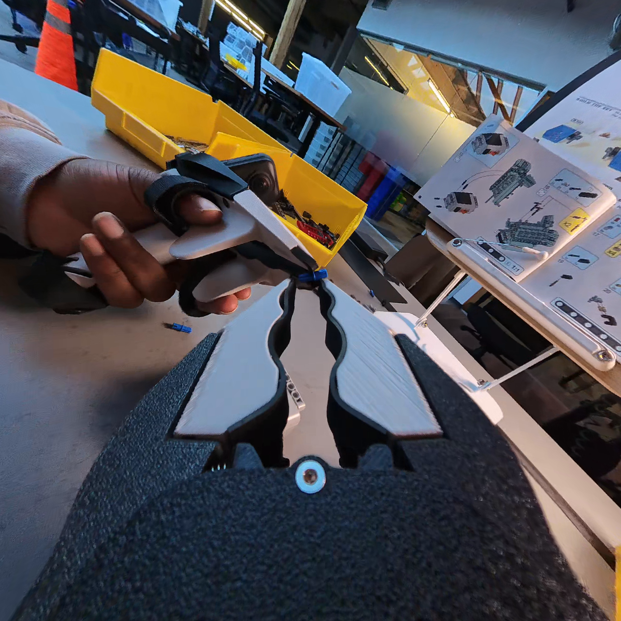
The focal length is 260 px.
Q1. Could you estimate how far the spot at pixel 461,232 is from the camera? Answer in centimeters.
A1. 34.5 cm

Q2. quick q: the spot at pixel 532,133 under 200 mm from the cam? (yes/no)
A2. no

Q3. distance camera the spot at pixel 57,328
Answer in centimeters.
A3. 17.5 cm

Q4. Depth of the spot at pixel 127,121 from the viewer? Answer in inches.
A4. 15.6 in

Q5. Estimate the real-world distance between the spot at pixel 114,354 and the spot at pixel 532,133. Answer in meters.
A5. 0.541 m

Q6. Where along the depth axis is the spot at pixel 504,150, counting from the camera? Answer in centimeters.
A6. 32.1 cm

